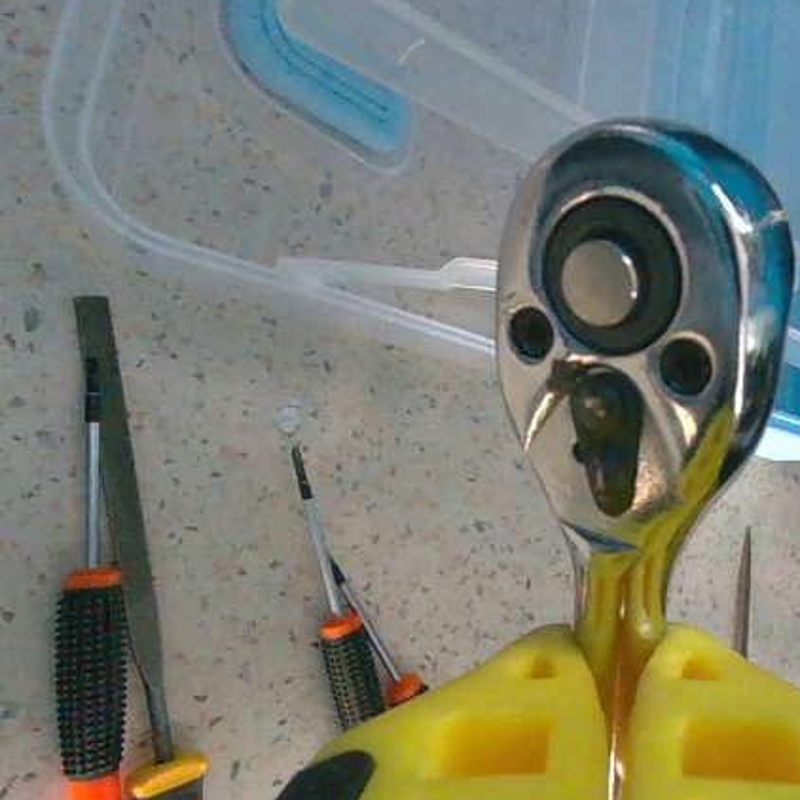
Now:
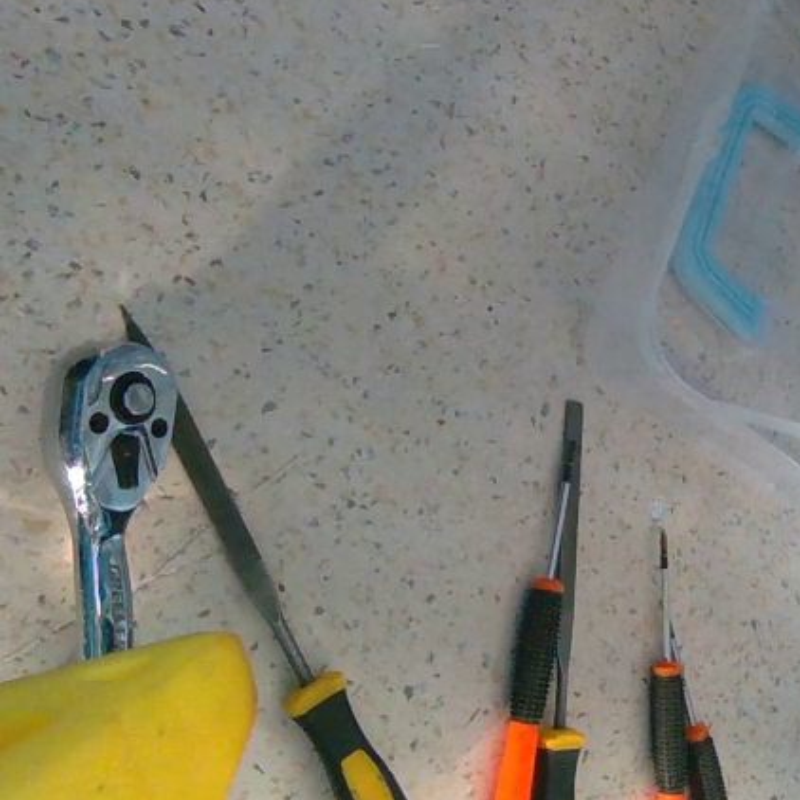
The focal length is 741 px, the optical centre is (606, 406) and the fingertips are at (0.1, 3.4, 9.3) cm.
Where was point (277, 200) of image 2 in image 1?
out of view
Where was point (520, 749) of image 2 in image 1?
out of view
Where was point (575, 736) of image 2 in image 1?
[193, 763]
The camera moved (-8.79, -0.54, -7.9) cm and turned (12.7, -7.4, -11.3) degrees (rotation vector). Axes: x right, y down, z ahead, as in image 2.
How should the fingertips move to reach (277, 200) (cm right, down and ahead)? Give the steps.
In image 1: out of view, so can't triangulate
Depth ≈ 22.4 cm
Right of the camera = (x − centre x) × depth ÷ focal length = (277 − 606) × 22.4 ÷ 741 = -9.9 cm
Down from the camera = (y − centre y) × depth ÷ focal length = (200 − 406) × 22.4 ÷ 741 = -6.2 cm
From the fingertips = (right, down, depth) − fingertips = (-9.9, -6.2, 22.4) − (0.1, 3.4, 9.3) = (-10.0, -9.6, 13.1) cm
Would the fingertips close on that exact spot? no
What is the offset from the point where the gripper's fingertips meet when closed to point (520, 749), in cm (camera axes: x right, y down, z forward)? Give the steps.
In image 1: out of view, so can't triangulate
Depth ≈ 23.6 cm
Right of the camera = (x − centre x) × depth ÷ focal length = (520 − 606) × 23.6 ÷ 741 = -2.7 cm
Down from the camera = (y − centre y) × depth ÷ focal length = (749 − 406) × 23.6 ÷ 741 = 10.9 cm
From the fingertips = (right, down, depth) − fingertips = (-2.7, 10.9, 23.6) − (0.1, 3.4, 9.3) = (-2.8, 7.5, 14.3) cm
Would the fingertips close on that exact spot? no
